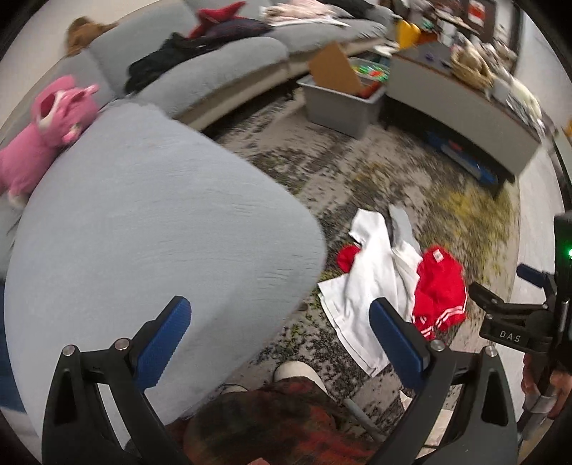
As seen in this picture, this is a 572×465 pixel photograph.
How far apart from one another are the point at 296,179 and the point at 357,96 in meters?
0.43

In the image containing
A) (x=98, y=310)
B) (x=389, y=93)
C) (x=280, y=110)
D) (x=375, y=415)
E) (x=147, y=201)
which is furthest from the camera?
(x=280, y=110)

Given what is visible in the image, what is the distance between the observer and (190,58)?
62.9 cm

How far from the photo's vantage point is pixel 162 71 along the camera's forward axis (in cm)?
62.7

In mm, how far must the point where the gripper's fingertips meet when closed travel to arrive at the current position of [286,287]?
120

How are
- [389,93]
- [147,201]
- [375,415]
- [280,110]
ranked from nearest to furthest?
[147,201] < [375,415] < [389,93] < [280,110]

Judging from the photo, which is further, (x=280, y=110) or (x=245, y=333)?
(x=280, y=110)

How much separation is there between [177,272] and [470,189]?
1076 millimetres

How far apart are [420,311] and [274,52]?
44.97 inches

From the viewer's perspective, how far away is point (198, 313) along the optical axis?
0.21 meters

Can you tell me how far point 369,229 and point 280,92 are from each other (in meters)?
0.99

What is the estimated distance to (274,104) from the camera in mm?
1126

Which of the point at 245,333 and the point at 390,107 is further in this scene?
the point at 390,107

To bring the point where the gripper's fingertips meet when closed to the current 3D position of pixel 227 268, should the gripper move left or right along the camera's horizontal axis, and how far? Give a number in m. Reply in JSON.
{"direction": "left", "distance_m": 0.059}

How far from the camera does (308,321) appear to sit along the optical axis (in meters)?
0.57

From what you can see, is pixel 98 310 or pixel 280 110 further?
pixel 280 110

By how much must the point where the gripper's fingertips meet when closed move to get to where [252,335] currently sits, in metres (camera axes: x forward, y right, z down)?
(0.105, -0.033, 0.076)

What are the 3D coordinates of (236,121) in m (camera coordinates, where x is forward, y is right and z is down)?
(1.093, -0.258, -0.653)

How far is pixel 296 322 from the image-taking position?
577mm

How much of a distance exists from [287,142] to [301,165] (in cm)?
17.0

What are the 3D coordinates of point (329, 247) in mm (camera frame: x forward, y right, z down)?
(668, 145, 28)

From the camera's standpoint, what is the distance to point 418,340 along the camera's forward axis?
0.227ft

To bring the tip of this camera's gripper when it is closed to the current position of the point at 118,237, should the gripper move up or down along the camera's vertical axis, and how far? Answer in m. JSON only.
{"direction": "up", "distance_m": 0.036}

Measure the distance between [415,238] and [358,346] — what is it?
0.39 meters

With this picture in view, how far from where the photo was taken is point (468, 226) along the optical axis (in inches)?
24.36

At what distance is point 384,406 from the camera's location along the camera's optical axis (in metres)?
0.42

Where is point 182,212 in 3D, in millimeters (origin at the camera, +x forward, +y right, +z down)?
(262, -127, -33)
